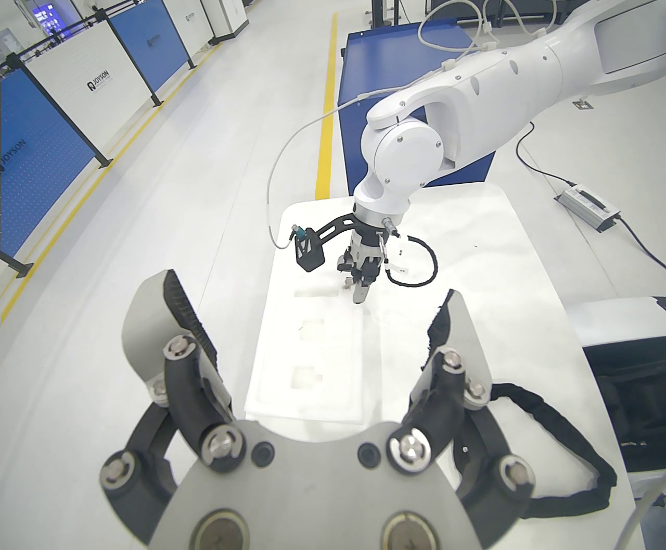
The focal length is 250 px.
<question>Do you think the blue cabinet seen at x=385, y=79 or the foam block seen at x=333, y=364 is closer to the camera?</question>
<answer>The foam block.</answer>
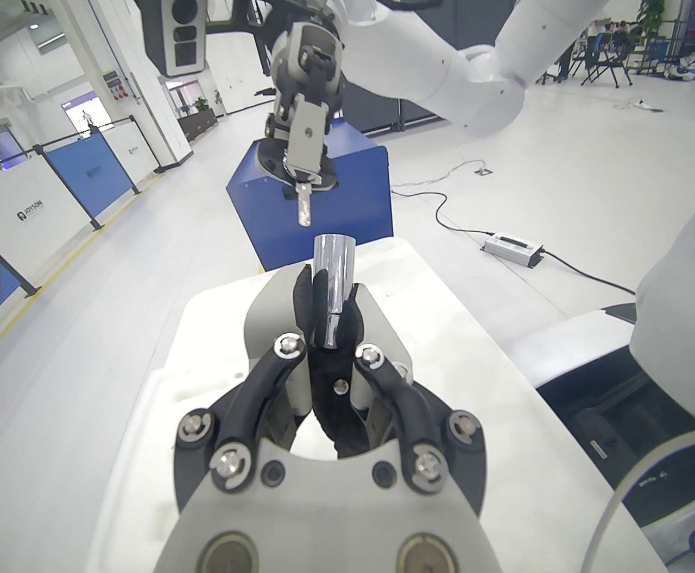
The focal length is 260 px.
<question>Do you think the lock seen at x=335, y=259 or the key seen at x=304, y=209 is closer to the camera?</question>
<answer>The lock.</answer>
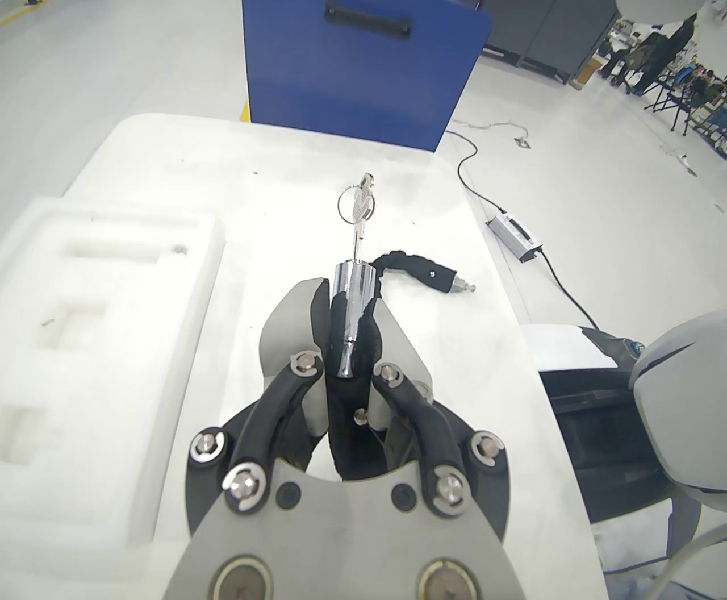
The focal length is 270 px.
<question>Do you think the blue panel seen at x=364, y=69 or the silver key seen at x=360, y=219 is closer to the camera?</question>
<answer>The silver key.</answer>
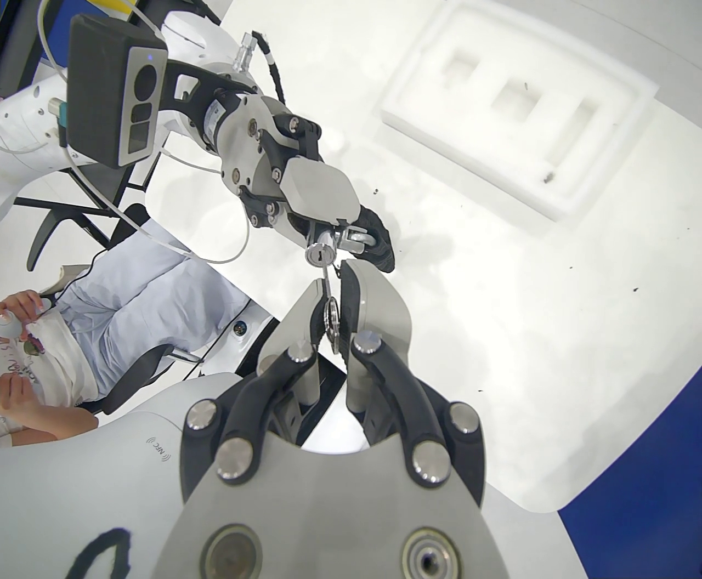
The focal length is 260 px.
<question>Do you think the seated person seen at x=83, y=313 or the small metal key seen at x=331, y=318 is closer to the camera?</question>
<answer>The small metal key.</answer>
